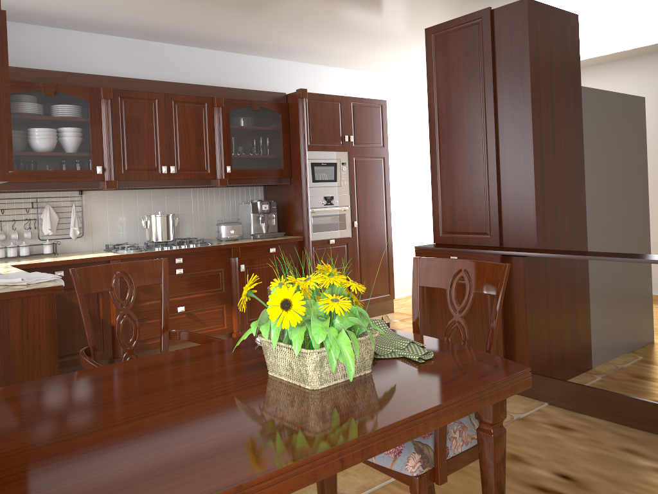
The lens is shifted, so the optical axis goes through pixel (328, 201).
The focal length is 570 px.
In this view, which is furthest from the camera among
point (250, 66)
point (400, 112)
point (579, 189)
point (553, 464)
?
point (400, 112)

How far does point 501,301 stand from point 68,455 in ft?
3.52

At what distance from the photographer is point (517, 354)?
3134mm

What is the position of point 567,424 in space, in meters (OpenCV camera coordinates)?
(1.15, 1.07, 2.74)

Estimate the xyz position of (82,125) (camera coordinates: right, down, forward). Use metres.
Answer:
(-1.64, -0.51, 3.78)

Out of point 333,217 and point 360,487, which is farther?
point 333,217

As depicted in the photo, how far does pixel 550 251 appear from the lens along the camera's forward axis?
301cm

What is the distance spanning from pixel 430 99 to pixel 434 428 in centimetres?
291

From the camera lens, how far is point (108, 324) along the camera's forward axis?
12.3 ft

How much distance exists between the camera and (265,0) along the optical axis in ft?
12.3

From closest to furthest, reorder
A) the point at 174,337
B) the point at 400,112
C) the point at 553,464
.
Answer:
the point at 174,337
the point at 553,464
the point at 400,112

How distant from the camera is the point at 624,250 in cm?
382

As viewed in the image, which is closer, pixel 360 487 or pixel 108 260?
pixel 360 487

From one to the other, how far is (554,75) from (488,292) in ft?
7.20

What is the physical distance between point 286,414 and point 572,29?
3215mm

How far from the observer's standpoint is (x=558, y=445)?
2521 mm

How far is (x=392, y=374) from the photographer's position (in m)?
1.21

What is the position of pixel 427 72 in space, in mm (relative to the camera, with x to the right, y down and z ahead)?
(641, -838, 3690)

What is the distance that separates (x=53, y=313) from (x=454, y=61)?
2609 millimetres

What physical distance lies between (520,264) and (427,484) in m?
2.01

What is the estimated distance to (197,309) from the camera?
163 inches

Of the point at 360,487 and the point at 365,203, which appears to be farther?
the point at 365,203

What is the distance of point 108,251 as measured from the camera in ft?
13.4
